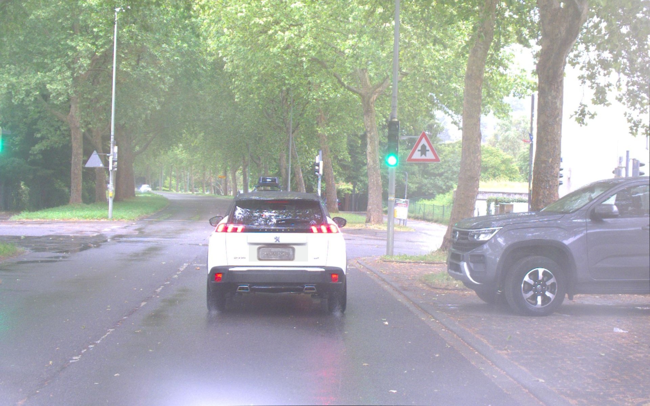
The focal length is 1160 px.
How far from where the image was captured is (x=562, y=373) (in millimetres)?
9939

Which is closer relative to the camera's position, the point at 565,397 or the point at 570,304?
the point at 565,397

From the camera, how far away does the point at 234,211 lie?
13.9 m

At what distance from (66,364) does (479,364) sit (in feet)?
12.2

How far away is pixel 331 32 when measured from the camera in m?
51.2

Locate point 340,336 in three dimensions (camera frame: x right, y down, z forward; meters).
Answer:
(0.20, 1.60, 13.59)

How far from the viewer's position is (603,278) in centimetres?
1470

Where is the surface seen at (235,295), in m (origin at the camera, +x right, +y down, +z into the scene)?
(-1.05, 1.16, 13.97)

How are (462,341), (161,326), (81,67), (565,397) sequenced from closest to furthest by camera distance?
(565,397) → (462,341) → (161,326) → (81,67)

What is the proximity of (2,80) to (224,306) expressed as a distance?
43.0m

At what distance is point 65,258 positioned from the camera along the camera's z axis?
81.1 ft

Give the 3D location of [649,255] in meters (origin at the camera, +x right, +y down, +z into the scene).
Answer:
(4.15, 0.71, 14.74)

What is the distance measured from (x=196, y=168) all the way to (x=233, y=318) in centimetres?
184

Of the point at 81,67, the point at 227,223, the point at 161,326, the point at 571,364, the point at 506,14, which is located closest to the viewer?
the point at 571,364

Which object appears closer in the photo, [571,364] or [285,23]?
[571,364]

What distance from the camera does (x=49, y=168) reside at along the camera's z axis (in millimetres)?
78757

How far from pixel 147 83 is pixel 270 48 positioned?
19.0 m

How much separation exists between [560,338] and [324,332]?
2771 mm

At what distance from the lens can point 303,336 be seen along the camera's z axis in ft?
40.1

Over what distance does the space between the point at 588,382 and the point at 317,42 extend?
1403 inches

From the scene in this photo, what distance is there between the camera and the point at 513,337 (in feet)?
41.0

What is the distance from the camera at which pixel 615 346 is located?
12.0 meters

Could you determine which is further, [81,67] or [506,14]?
[81,67]
